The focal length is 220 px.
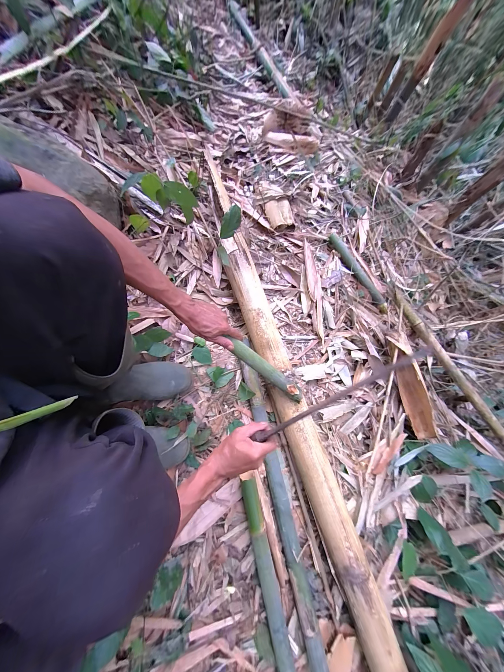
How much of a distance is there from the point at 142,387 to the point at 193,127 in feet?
4.13

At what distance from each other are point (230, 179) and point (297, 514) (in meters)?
1.31

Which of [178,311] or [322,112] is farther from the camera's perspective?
[322,112]

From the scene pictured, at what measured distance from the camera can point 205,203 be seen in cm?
80.6

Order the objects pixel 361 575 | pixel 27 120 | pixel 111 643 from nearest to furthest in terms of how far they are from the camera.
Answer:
pixel 111 643
pixel 361 575
pixel 27 120

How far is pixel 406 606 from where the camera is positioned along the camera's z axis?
518 millimetres

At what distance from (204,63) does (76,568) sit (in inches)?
84.71

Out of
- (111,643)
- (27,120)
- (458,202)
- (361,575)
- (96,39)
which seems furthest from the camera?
(458,202)

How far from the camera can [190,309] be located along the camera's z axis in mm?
418

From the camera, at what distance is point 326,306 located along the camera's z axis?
0.79 meters

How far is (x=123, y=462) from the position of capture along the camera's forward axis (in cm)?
19.1

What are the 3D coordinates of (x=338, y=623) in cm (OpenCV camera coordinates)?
(20.6, 68.1, 51.2)

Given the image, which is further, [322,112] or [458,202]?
[322,112]

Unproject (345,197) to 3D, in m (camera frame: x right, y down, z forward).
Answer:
(0.446, -0.663, 1.035)

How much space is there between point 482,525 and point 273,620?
64.5 centimetres

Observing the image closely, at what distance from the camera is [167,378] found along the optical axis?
1.808ft

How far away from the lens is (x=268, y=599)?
19.20 inches

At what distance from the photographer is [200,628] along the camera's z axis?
18.69 inches

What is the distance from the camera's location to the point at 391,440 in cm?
63.1

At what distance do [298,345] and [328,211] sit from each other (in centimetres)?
72.4

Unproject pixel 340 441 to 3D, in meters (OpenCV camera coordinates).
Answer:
(0.266, 0.317, 0.647)

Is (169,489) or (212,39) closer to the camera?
(169,489)

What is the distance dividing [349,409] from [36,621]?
26.81 inches
